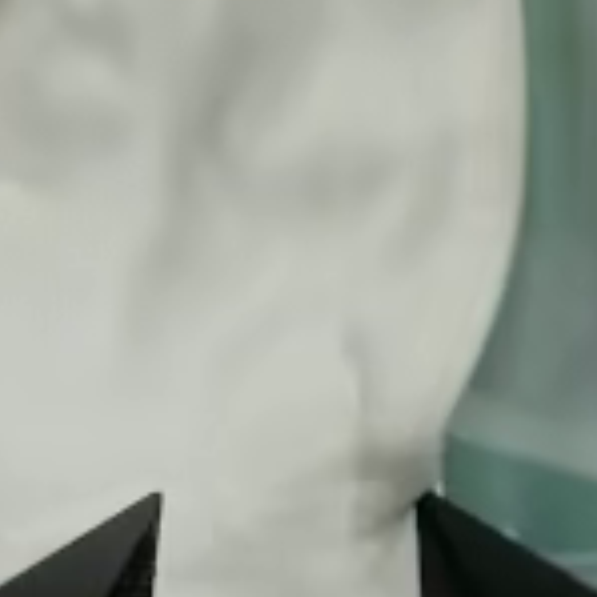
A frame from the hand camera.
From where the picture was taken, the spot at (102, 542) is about 16.1 cm away.
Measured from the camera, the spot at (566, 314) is 16.0 cm away.
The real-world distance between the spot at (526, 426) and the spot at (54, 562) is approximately 8.9 cm.
